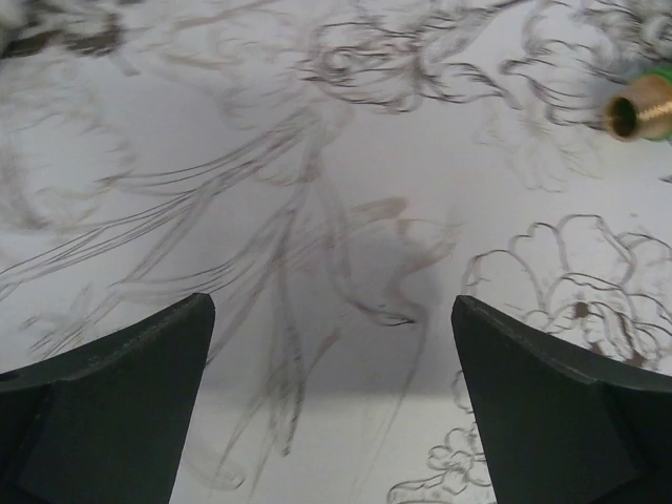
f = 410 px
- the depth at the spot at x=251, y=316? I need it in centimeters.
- Approximately 16.5 cm.
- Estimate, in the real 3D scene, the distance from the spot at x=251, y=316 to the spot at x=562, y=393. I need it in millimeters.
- Approximately 116 mm.
